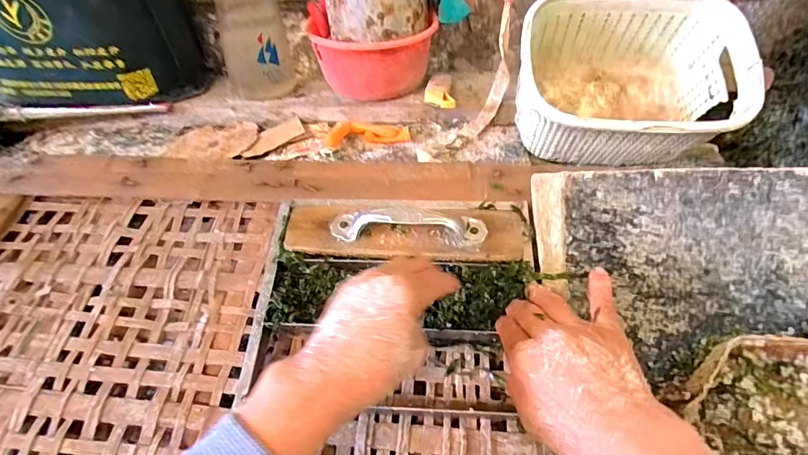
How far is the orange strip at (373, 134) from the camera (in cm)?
59.8
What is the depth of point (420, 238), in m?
0.39
